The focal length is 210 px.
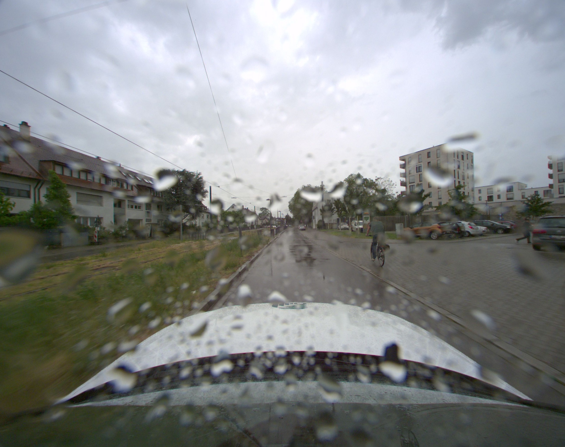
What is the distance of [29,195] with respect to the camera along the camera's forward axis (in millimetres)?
20153

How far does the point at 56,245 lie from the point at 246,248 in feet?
61.3

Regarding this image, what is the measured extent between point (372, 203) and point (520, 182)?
7280 centimetres

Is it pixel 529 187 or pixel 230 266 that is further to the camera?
pixel 529 187

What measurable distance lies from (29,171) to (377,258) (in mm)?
31151

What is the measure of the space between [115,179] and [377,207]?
49.8 metres

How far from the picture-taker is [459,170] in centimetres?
5906

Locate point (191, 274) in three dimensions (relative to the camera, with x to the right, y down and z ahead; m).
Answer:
(-2.83, 1.53, 6.32)

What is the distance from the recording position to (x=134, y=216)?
3338 centimetres

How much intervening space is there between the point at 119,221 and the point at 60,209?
1293 centimetres

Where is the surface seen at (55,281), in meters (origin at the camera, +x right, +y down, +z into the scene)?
(-7.24, 1.81, 6.63)

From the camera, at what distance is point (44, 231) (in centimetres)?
1711

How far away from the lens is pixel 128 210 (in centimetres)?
3213

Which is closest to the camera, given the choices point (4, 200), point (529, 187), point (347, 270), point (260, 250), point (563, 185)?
point (347, 270)

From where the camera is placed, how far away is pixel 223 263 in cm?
735

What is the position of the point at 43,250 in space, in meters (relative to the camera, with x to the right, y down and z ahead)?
(-19.55, 2.21, 17.02)

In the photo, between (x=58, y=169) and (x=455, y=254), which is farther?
(x=58, y=169)

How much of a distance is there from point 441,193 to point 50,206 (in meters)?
75.4

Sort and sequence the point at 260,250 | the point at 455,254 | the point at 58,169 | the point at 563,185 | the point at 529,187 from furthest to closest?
the point at 529,187 → the point at 563,185 → the point at 58,169 → the point at 260,250 → the point at 455,254

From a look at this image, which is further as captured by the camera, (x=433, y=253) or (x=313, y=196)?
(x=313, y=196)

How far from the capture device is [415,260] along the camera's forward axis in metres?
7.78

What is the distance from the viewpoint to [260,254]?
10632 millimetres

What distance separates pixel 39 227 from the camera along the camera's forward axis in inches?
690
